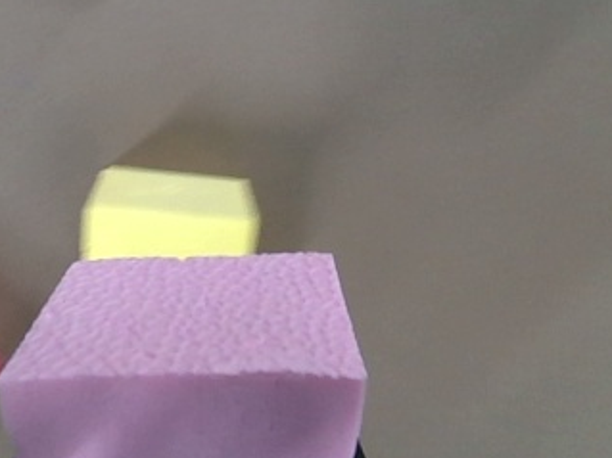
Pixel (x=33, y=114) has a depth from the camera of 0.310 m.
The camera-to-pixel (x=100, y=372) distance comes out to 0.118 m.
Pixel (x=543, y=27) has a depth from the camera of 0.329 m.
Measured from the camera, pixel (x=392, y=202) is 0.346 m away.
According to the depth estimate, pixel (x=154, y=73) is 0.311 m from the camera.
